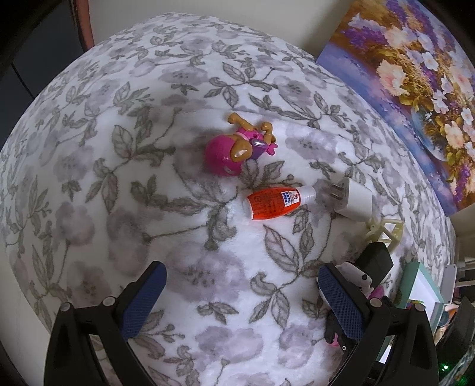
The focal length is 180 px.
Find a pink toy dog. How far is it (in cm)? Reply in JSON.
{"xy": [237, 148], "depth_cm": 14.7}
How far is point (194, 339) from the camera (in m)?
0.135
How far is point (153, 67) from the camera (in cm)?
19.8
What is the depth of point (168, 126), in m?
0.177
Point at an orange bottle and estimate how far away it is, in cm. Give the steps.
Pixel: (273, 202)
Opposite edges: (279, 186), (285, 215)
Size in pixels = sqrt((285 - 279)^2 + (215 - 186)^2) = 30 px
Real size ≈ 2.7 cm
Depth = focal length * real size / size in pixels = 180 * 2.7 / 30 = 16.2 cm
